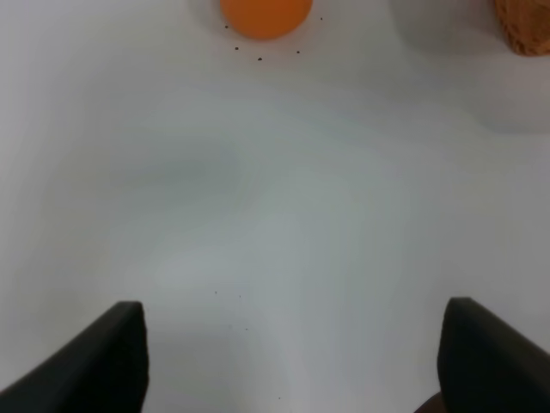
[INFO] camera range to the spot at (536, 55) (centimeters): 44
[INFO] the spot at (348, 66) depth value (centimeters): 44
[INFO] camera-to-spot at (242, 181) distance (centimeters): 40
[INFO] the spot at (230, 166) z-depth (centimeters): 40
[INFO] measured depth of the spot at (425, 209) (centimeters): 39
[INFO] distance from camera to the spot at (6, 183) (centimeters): 40
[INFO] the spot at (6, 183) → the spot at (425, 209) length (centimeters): 31
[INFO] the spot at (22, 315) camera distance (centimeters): 35
